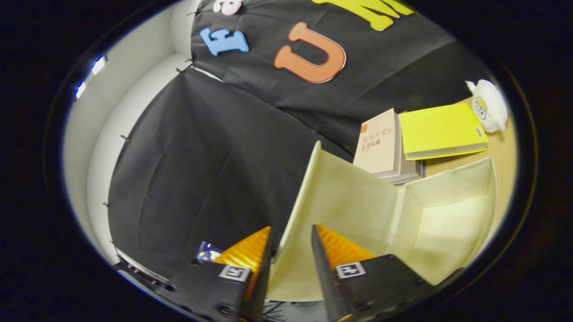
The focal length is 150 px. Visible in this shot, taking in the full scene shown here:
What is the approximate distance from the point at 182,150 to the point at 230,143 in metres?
0.345

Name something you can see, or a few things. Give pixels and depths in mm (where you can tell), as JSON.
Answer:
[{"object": "white plush toy", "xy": [489, 106]}, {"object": "yellow book", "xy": [438, 131]}, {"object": "beige book", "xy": [380, 142], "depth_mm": 439}, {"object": "wooden table", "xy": [503, 154]}, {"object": "cream storage box", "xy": [458, 183]}]

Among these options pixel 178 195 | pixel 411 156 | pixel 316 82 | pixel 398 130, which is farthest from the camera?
pixel 178 195

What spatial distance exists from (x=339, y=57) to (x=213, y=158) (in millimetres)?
897

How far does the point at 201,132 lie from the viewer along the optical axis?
86.8cm

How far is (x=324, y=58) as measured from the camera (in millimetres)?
478

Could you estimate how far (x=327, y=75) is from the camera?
554 mm

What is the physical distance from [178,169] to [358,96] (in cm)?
109.6

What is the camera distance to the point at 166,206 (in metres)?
0.699

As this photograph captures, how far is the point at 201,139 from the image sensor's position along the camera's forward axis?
2.836 feet

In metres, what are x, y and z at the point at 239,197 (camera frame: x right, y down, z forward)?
(-0.285, 0.252, 0.861)

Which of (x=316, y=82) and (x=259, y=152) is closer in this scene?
(x=316, y=82)

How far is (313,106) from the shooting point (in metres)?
0.748

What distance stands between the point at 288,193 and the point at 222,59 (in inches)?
42.54

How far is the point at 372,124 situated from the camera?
1.760 ft

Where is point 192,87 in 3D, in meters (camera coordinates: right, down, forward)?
(-0.720, -0.639, 0.856)

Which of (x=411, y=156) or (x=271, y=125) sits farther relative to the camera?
(x=271, y=125)

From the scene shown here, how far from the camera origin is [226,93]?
0.870 m
